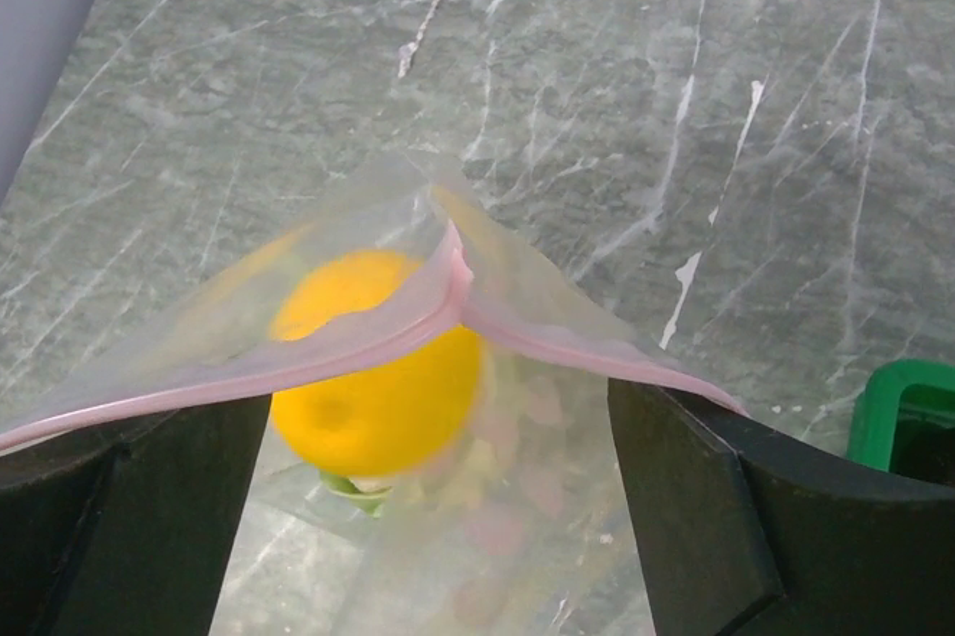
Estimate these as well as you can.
**How far in front of the end effector tip, along its axis, is the bag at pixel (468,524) in m?**
~0.053 m

**depth from camera for the green tray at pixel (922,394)
Measure in m.**
~0.302 m

**How far do the fingertips need to slide left or right to match up with the green tray in m?**
right: 0.229 m

**How far to the side of the end effector does the bag lie in m?**
right: 0.008 m

